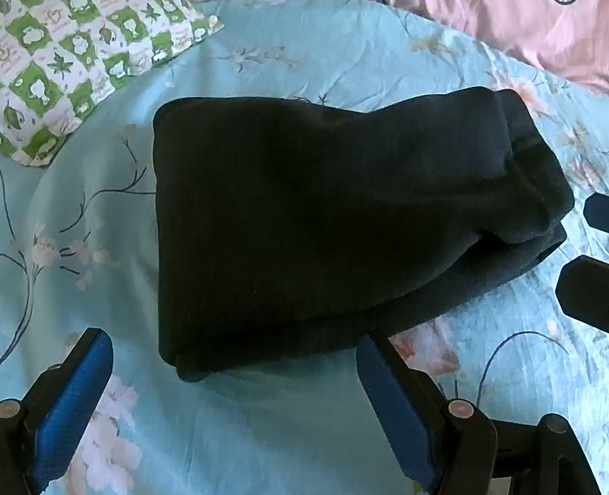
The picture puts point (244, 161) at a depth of 6.7 inches.
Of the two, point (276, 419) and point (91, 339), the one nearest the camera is point (91, 339).
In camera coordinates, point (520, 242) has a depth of 7.1 inches.
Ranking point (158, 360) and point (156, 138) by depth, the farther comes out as point (156, 138).
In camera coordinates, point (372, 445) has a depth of 5.8 inches.
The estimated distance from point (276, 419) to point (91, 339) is 3.5 inches.
